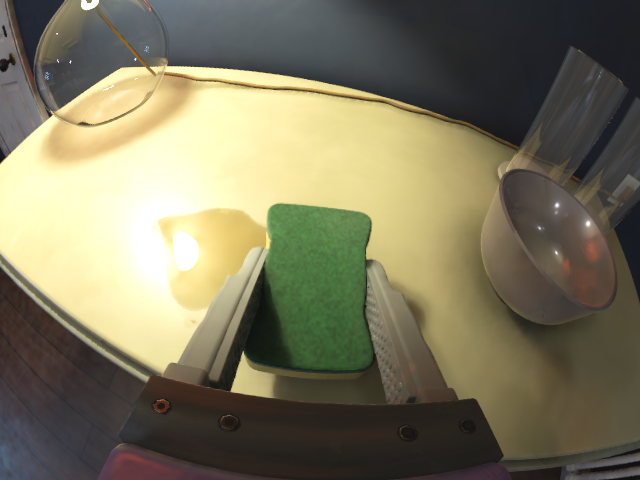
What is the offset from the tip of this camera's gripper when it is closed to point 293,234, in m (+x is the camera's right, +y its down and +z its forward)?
(-0.012, -0.019, -0.008)

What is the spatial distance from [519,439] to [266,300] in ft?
0.659

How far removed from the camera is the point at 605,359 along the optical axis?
17.0 centimetres

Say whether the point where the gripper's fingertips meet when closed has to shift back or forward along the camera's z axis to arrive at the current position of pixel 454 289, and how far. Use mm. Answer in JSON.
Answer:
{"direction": "forward", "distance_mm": 38}

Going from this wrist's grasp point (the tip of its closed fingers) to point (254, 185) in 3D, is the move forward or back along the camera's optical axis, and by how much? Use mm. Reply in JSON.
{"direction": "forward", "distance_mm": 81}

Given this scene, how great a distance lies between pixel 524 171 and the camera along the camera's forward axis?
0.195 m

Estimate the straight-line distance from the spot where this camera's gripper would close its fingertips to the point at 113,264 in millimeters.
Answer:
159

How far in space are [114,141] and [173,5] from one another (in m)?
0.304

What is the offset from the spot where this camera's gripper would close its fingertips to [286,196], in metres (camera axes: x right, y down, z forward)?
(-0.026, -0.053, 0.077)

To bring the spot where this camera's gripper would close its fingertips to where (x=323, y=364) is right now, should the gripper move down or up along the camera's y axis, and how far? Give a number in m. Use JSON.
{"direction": "down", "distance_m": 0.040}

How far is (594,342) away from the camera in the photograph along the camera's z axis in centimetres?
18.1

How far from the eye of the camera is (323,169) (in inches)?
10.65

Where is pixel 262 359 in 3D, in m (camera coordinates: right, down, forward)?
(-0.025, 0.053, 0.118)

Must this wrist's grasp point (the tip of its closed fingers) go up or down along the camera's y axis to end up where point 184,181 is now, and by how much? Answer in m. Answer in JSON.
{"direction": "up", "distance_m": 0.070}

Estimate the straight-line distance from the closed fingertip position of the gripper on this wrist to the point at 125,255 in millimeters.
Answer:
152

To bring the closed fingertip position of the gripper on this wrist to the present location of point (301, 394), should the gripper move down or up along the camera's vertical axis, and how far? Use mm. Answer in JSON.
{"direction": "down", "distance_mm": 75}

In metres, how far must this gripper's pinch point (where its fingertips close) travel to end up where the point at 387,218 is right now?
0.101

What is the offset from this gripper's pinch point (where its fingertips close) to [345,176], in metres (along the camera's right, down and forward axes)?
(0.027, -0.075, 0.100)

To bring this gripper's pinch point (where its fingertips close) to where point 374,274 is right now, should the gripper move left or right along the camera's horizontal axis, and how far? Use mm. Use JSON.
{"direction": "right", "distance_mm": 31}

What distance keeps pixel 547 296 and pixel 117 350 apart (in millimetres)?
280
